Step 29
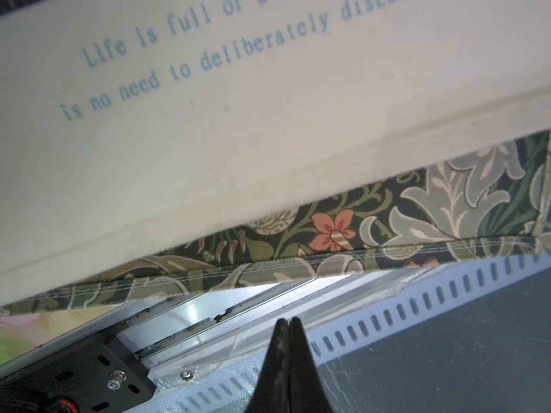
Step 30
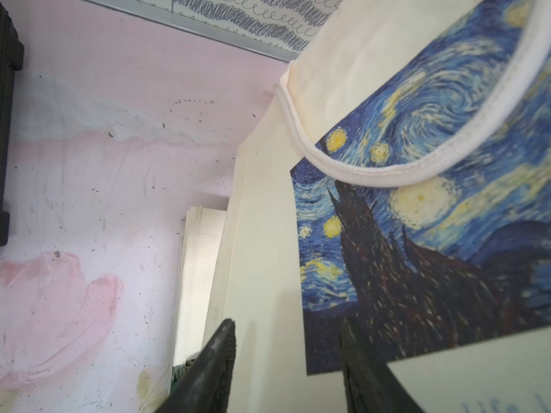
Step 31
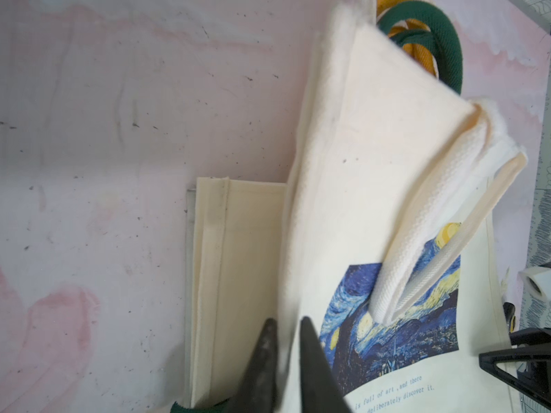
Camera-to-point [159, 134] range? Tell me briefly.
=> 15.1 cm from the camera.
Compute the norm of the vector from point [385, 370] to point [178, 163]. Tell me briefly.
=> I get 25.1 cm.
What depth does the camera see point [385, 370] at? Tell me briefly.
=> Roughly 22.0 cm.
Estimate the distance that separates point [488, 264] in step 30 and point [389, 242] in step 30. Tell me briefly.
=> 3.9 cm
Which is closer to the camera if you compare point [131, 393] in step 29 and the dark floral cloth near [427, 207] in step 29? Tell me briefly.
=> The dark floral cloth near [427, 207] in step 29 is nearer.
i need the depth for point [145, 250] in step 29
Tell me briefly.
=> Maybe 9.2 cm.
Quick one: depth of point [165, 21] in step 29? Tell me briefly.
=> About 7.8 cm.
